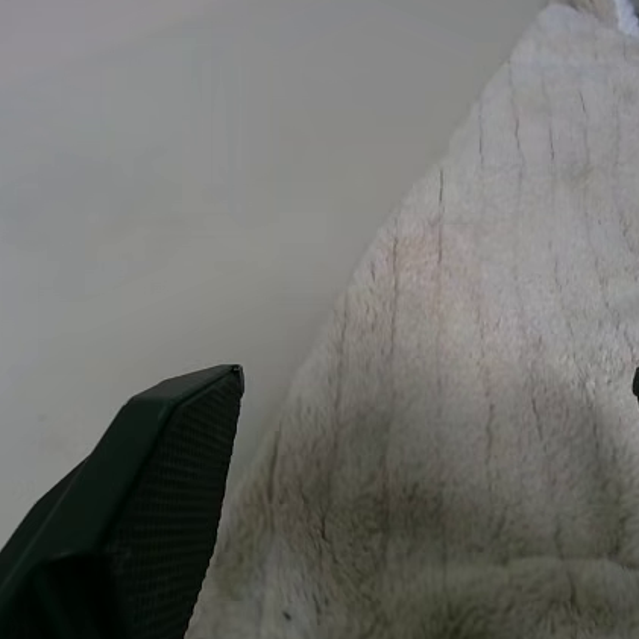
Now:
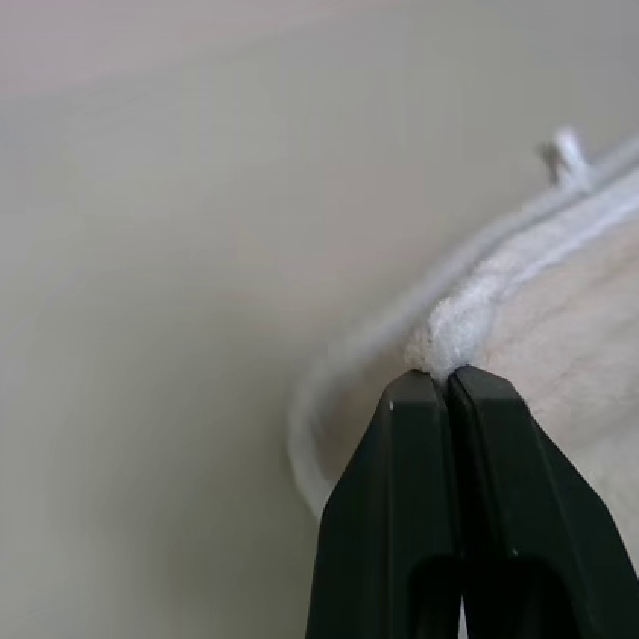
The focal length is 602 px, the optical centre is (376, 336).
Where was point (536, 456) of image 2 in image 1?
on the gripper
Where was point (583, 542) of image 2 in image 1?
on the gripper
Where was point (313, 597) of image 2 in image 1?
on the gripper
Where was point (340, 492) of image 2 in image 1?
on the gripper
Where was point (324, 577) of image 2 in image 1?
on the gripper
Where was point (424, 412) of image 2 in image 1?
on the gripper
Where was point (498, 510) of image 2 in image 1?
on the gripper
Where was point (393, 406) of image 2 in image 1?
on the gripper
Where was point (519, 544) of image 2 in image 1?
on the gripper
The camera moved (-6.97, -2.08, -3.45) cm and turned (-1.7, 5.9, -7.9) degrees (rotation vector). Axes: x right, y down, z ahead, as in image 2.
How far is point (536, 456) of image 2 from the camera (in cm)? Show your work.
Match in image 1: it moves with the camera, so can't triangulate
Depth ≈ 6.9 cm
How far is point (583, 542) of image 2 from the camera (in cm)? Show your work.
Match in image 1: it moves with the camera, so can't triangulate
Depth ≈ 6.2 cm
